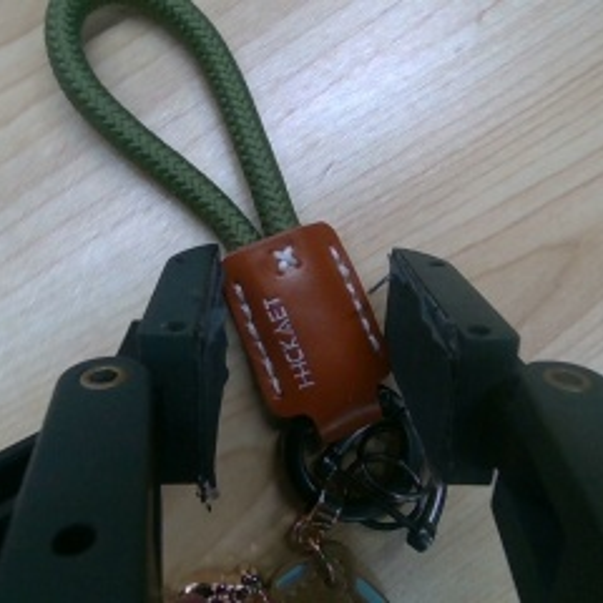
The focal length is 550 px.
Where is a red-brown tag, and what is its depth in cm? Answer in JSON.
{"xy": [302, 315], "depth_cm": 9.5}
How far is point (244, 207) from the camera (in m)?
0.115
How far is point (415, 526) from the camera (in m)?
0.098
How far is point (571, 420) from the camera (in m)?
0.063
